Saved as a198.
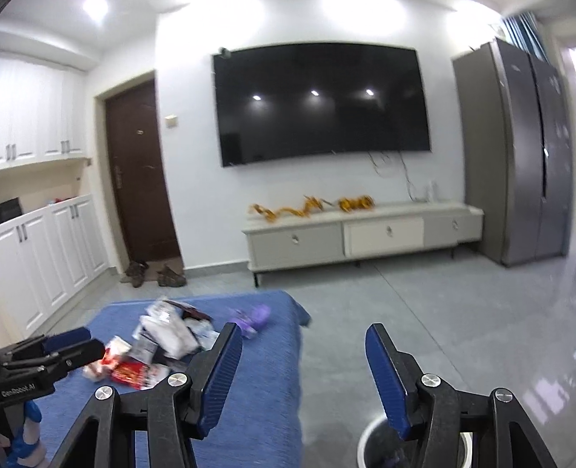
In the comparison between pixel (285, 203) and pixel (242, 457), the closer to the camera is pixel (242, 457).
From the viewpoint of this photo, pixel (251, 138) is 6 feet away.
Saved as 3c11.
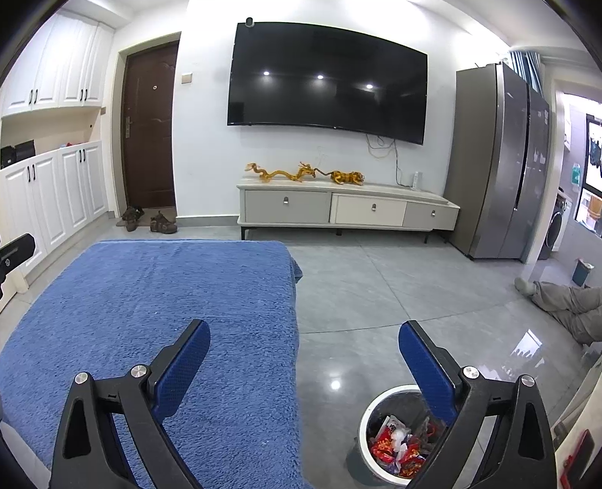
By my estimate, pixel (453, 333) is 3 feet from the camera.
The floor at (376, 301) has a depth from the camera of 4 feet.
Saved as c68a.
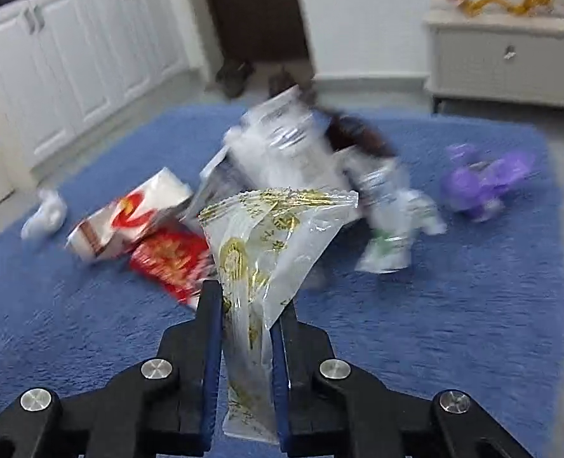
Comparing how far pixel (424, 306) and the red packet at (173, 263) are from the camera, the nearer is pixel (424, 306).
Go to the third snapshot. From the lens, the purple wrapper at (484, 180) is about 1 foot away.
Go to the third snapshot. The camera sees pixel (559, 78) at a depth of 4 feet.
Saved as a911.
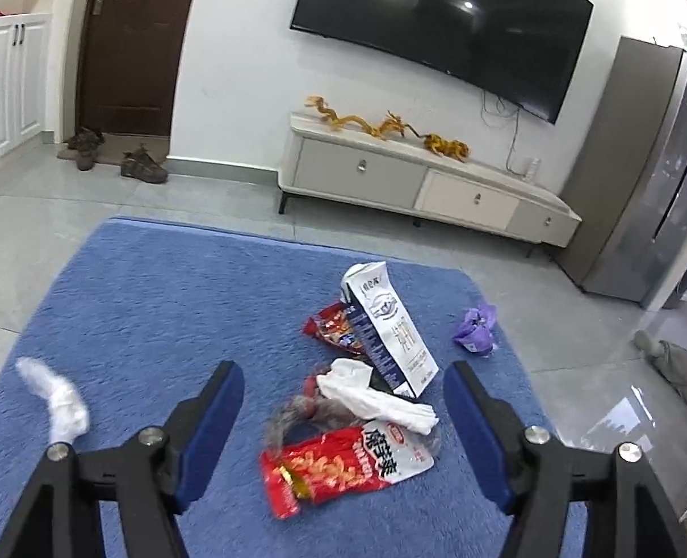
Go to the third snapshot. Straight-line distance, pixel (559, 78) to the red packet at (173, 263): 5 feet.
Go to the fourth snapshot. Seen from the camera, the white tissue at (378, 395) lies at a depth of 1 foot.
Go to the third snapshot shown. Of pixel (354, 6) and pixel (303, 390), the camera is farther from pixel (354, 6).
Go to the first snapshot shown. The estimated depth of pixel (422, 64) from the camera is 5 feet.
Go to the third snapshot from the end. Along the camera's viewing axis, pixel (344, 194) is 5 feet out.
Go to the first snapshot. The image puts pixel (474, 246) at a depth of 6 feet.
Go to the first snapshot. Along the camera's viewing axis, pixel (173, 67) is 5 feet out.
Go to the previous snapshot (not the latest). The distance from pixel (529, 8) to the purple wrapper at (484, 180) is 5 feet.
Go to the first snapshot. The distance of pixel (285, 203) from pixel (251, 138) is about 2 feet.
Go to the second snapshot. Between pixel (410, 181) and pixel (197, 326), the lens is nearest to pixel (197, 326).
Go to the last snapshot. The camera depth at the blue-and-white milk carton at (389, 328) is 1 foot.
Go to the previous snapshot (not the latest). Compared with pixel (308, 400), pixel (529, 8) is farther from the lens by 3 feet.
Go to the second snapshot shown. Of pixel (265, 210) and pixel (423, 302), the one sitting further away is pixel (265, 210).
